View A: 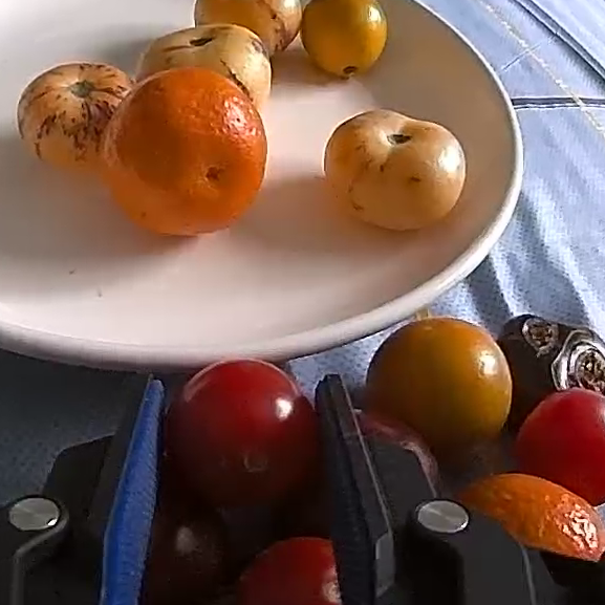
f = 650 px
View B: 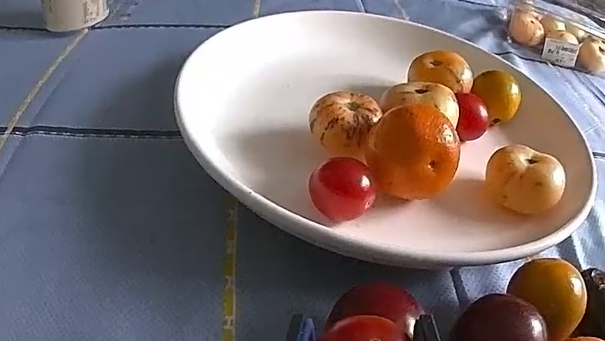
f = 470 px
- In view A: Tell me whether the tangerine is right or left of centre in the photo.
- left
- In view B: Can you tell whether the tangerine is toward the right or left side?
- right
